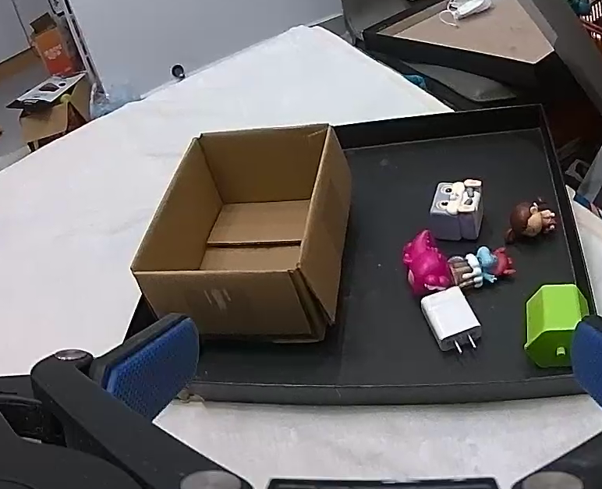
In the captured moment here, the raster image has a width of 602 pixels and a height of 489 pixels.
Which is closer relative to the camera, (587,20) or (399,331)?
(399,331)

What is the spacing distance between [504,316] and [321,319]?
15.3cm

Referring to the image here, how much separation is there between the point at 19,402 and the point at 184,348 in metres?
0.044

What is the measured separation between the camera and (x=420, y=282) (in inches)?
18.95

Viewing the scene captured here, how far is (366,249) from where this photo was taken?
56.1cm

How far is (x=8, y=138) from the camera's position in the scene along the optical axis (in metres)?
2.059

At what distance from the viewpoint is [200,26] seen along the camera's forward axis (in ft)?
5.934

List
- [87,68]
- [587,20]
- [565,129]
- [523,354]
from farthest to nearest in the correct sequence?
1. [87,68]
2. [565,129]
3. [587,20]
4. [523,354]

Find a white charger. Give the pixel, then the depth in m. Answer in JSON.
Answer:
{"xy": [450, 319], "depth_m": 0.456}

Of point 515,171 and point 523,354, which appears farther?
point 515,171

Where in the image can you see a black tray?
(549, 165)

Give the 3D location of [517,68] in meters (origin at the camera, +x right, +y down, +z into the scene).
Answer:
(0.284, -0.231, 0.704)

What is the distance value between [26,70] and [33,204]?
2179mm

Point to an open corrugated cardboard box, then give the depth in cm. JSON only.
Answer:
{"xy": [250, 242], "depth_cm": 59.3}

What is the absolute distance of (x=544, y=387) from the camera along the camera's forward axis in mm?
391

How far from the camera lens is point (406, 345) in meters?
0.472

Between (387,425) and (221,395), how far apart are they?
138mm

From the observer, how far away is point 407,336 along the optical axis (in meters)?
0.478

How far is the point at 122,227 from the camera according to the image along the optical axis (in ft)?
2.280

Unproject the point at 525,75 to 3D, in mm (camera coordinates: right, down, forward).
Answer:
(293, -221, 701)
